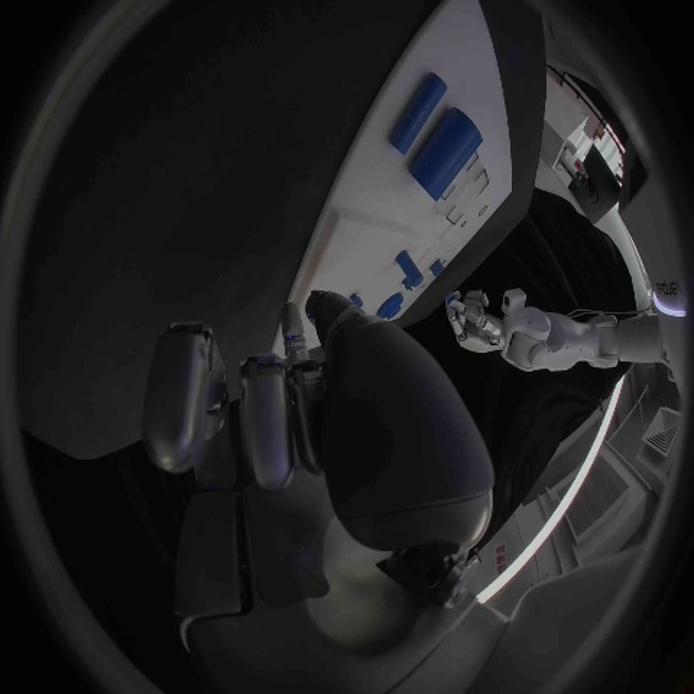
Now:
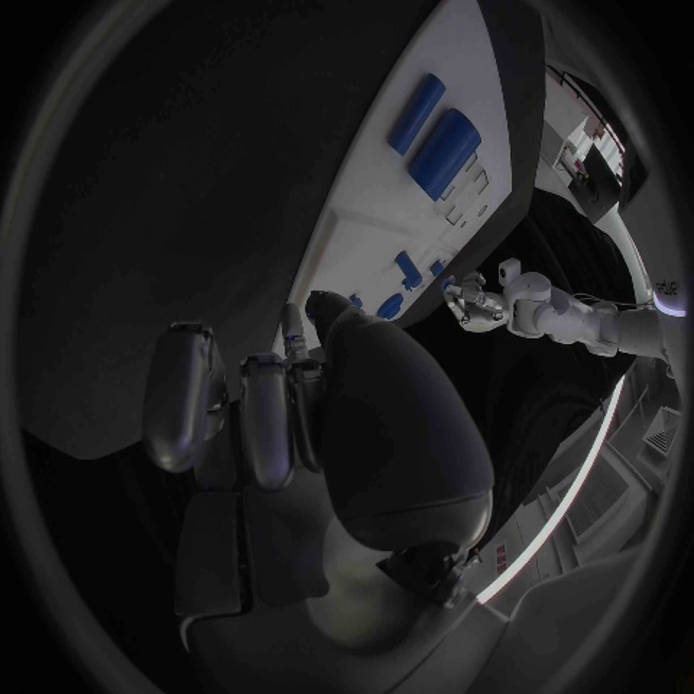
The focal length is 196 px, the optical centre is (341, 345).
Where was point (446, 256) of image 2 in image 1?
[446, 256]
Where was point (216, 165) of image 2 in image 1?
[216, 163]
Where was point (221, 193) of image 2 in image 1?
[221, 191]
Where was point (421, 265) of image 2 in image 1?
[421, 264]
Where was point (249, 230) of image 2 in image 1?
[249, 229]
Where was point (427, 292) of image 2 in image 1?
[427, 292]
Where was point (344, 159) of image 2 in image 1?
[345, 158]
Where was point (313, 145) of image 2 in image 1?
[313, 143]
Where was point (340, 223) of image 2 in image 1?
[341, 222]
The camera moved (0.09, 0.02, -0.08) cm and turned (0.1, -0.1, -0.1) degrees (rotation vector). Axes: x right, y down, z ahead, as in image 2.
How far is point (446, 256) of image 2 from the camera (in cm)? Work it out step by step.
Same point in image 1: (446, 256)
Lens distortion: too large to triangulate
Estimated depth ~ 33.3 cm
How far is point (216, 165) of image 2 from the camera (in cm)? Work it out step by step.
Same point in image 1: (216, 163)
Lens distortion: too large to triangulate
Estimated depth ~ 6.5 cm
